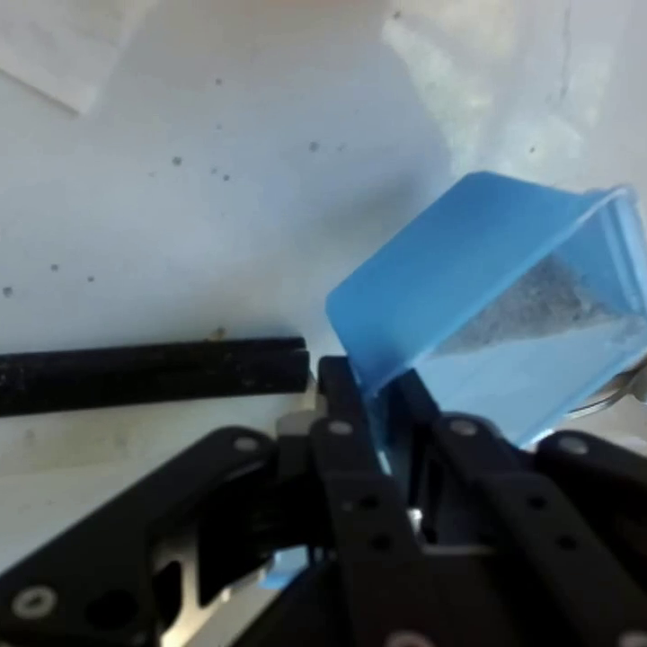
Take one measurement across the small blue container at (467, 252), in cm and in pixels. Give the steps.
Physical span ≈ 6.7 cm
Edge pixels: (431, 205), (580, 403)
Apparent span = √((580 − 431)² + (403 − 205)²) = 248 px
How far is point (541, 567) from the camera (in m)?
0.083
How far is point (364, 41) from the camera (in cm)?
16.2
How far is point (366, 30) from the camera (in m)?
0.160
